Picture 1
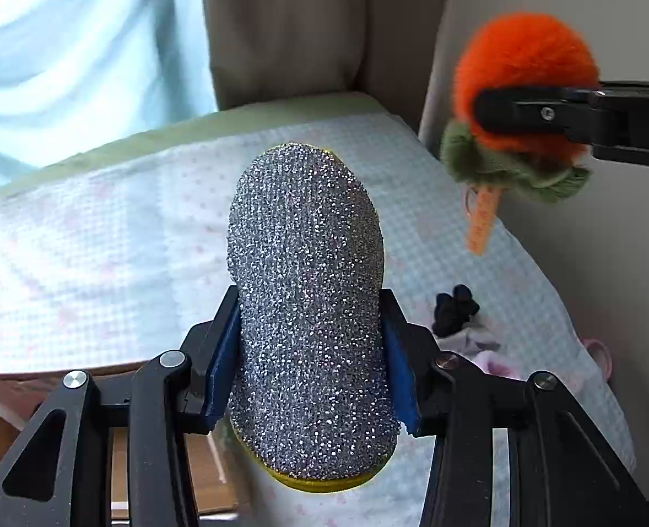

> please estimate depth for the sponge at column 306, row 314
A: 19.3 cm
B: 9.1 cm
B: 9.1 cm
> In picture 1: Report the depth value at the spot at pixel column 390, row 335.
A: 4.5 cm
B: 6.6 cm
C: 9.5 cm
C: 9.5 cm
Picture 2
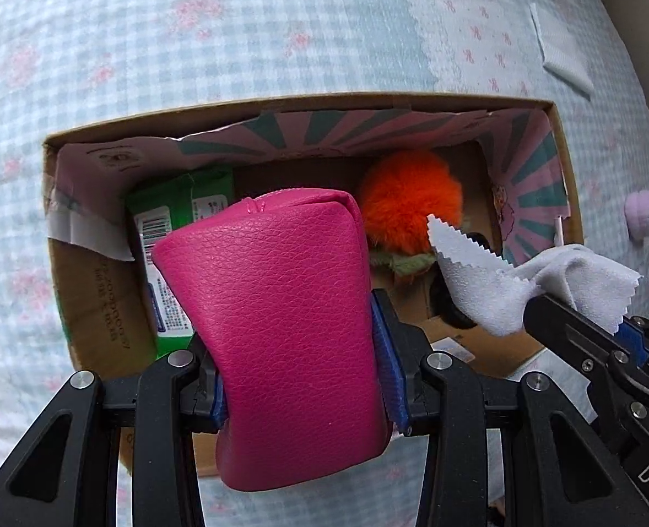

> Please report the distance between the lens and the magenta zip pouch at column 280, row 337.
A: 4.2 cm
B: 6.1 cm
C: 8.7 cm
C: 8.7 cm
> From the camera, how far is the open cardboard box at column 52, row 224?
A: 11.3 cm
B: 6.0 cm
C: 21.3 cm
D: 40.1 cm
A: 11.3 cm
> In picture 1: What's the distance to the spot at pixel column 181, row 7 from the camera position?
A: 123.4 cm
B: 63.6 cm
B: 63.6 cm
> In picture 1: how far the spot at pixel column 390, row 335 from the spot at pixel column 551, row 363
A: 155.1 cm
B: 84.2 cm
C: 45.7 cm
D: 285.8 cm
C: 45.7 cm
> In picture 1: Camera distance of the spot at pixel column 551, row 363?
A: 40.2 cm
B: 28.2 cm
A: 40.2 cm
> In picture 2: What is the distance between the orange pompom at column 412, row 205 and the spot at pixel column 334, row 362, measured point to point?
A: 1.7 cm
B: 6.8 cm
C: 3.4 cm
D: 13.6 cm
D: 13.6 cm
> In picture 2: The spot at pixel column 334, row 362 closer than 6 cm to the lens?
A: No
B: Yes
A: No
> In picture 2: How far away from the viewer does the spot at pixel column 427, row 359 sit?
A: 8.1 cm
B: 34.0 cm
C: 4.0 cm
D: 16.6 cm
A: 8.1 cm
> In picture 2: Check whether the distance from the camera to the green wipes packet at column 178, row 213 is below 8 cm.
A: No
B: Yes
A: No
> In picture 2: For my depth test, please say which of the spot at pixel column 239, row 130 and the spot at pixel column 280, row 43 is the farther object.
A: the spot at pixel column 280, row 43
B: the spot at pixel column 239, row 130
A: the spot at pixel column 280, row 43
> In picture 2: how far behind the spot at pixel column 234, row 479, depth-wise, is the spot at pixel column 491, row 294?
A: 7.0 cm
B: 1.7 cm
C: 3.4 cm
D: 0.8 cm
C: 3.4 cm
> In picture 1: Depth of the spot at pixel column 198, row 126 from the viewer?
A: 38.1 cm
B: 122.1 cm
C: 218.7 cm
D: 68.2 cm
D: 68.2 cm
